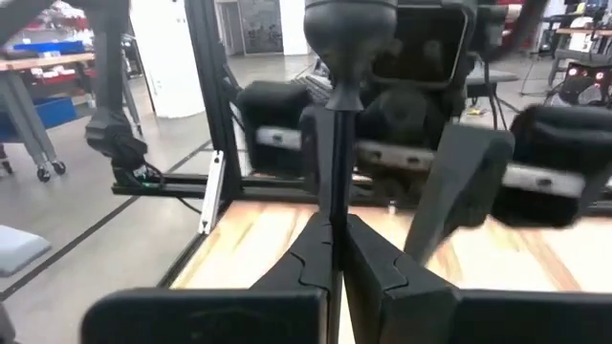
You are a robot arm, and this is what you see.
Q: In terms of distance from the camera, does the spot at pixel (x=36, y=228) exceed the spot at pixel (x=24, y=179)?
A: no
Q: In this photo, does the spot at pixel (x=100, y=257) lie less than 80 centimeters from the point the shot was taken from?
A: no
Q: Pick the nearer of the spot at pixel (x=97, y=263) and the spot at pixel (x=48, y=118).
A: The closer one is the spot at pixel (x=97, y=263).
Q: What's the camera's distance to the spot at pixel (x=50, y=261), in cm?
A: The camera is 190 centimeters from the spot at pixel (x=50, y=261).
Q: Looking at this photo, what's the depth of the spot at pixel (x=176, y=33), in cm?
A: About 360 centimeters from the camera.
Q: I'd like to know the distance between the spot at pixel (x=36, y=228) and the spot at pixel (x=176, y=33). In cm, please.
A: ~249 centimeters
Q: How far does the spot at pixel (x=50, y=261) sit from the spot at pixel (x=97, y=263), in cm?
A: I'd say 34 centimeters.
